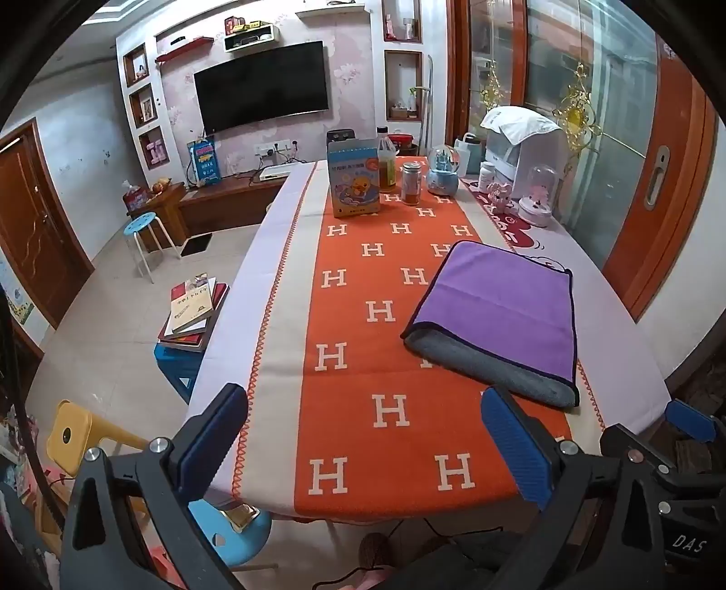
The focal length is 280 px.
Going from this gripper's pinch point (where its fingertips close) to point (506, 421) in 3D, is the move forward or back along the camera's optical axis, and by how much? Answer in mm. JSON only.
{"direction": "back", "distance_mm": 42}

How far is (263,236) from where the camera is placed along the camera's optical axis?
0.649 meters

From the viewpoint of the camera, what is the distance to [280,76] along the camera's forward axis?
1552 mm

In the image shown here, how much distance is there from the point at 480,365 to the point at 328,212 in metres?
0.546

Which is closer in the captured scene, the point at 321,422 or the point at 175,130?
the point at 321,422

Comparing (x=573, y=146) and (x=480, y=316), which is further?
(x=573, y=146)

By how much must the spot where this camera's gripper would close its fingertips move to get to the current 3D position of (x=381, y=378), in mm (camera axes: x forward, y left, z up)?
(245, -28, -63)

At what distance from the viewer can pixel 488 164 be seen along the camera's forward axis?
727 mm

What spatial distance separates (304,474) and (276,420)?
8.4cm

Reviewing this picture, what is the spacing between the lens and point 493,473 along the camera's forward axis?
0.884 ft

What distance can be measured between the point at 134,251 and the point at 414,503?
2782mm

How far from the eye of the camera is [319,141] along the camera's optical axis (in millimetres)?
2050

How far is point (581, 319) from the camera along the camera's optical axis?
424 millimetres

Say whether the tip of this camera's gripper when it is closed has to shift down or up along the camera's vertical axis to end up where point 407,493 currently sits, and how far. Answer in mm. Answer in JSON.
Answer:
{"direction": "down", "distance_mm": 177}

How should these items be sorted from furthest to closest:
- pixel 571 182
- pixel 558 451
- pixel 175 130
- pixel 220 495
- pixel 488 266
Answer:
pixel 175 130
pixel 571 182
pixel 488 266
pixel 220 495
pixel 558 451

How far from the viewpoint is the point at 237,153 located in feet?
6.711

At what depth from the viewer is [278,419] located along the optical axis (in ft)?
1.107

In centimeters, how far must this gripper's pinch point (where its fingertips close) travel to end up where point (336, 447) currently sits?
22.8

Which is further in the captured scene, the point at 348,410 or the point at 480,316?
the point at 480,316

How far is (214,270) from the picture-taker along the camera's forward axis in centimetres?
180.5

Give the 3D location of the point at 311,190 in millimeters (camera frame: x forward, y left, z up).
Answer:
(824, 158, 371)

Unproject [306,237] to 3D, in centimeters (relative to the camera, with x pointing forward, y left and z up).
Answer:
(62.9, 13.0, 16.3)

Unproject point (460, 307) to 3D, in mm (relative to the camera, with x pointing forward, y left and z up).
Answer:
(453, -167, 1)

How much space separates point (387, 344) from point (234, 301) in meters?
0.299

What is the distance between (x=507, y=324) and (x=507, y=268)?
0.155m

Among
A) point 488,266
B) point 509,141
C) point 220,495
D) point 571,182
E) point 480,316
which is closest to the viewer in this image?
point 220,495

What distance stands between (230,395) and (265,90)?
2435mm
